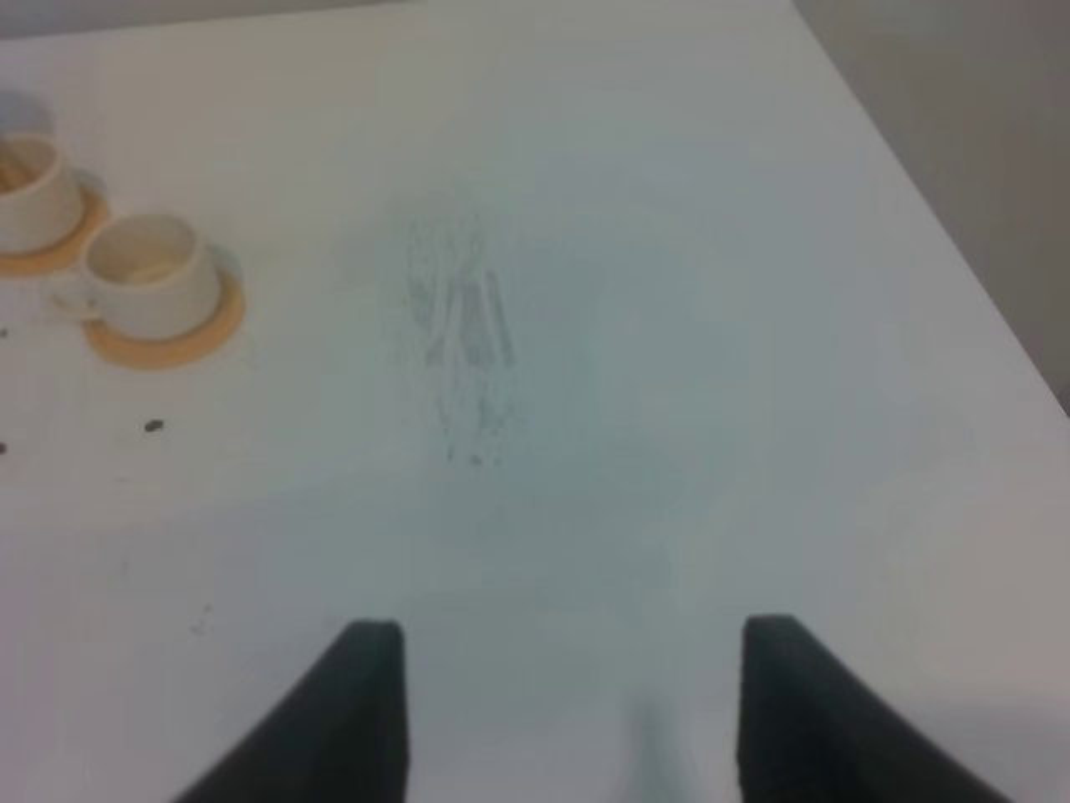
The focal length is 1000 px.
Tell me how wide the cup located at [146, 276] is.
[A] 0.030 m [B] 0.060 m [C] 0.015 m [D] 0.123 m
B
Distance of the cup located at [146, 276] from the lens?
[A] 0.738 m [B] 0.495 m
B
